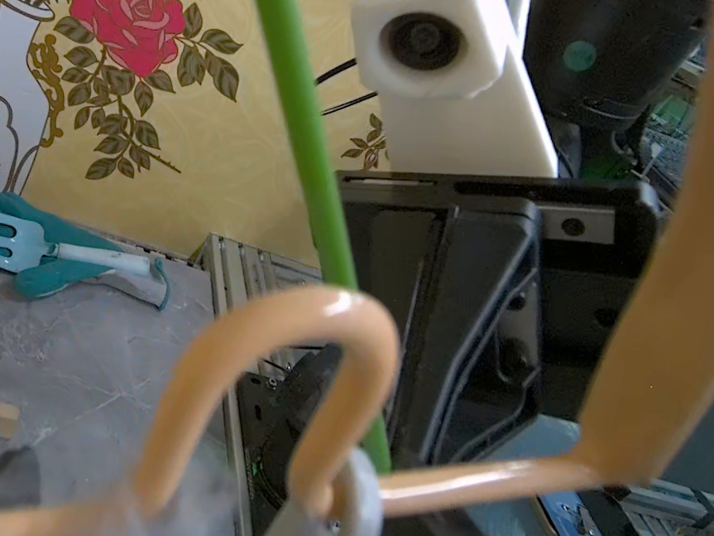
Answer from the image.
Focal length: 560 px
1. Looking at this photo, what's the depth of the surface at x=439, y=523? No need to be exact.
9 cm.
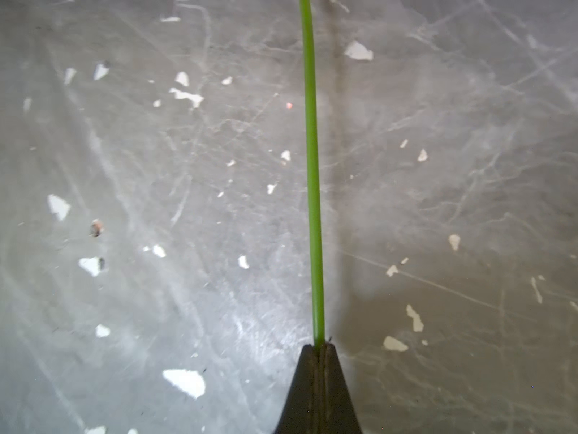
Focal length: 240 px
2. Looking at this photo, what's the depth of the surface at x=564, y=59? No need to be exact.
9 cm.
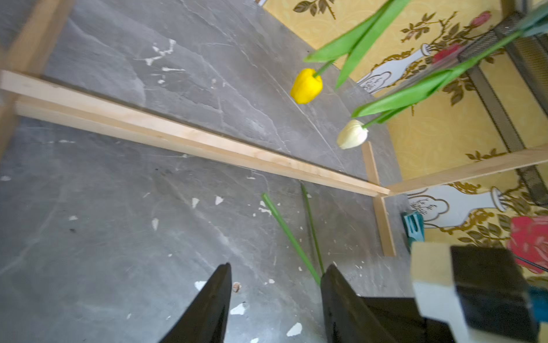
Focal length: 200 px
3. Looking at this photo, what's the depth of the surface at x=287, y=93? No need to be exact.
40 cm.
